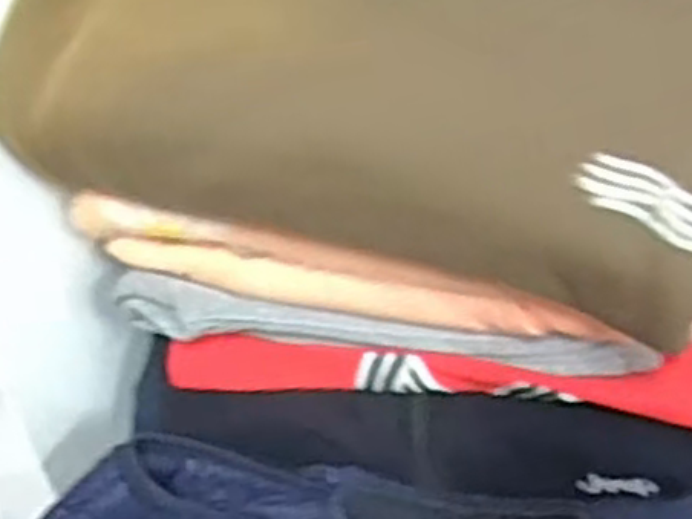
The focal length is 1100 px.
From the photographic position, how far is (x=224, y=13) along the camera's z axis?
557 mm

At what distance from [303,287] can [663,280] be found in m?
0.21

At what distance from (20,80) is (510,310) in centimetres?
26.7

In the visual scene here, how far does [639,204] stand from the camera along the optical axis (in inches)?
18.42

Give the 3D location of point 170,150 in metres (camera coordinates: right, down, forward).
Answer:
(-0.084, -0.052, 0.547)

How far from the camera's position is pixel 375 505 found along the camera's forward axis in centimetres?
64.6

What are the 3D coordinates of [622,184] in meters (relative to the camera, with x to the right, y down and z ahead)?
(0.119, -0.032, 0.470)

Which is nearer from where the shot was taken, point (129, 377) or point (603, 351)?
point (603, 351)

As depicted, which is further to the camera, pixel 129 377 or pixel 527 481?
pixel 129 377

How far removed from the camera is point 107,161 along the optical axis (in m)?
0.56

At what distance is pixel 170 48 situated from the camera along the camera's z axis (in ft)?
1.81

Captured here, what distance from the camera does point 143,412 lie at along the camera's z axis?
0.70 meters

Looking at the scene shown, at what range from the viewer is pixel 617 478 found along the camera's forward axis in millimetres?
592

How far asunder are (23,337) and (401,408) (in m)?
0.30

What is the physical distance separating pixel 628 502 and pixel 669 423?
53 millimetres

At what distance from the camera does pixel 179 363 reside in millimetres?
660

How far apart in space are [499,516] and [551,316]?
128mm

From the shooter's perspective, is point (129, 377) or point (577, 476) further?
point (129, 377)

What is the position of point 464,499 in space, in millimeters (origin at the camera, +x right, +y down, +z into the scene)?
(67, 137, 617)

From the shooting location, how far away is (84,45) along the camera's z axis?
1.827 feet

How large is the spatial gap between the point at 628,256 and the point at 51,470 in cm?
40.3
